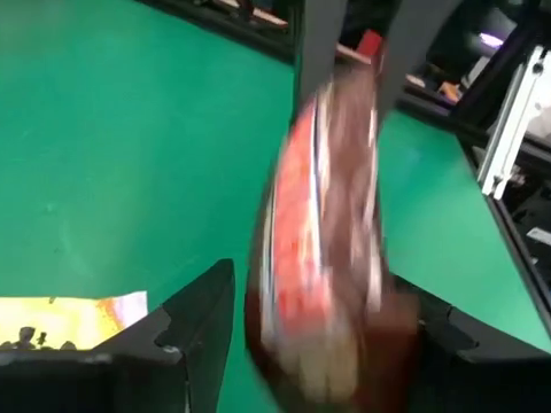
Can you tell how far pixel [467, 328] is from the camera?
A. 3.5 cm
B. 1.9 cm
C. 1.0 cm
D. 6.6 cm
D
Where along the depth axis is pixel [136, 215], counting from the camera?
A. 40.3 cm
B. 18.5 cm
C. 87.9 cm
B
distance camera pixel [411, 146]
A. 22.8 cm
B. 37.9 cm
B
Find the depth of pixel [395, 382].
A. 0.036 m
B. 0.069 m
B
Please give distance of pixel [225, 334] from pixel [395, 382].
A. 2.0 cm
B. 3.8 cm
B
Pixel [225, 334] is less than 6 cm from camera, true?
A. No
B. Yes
A
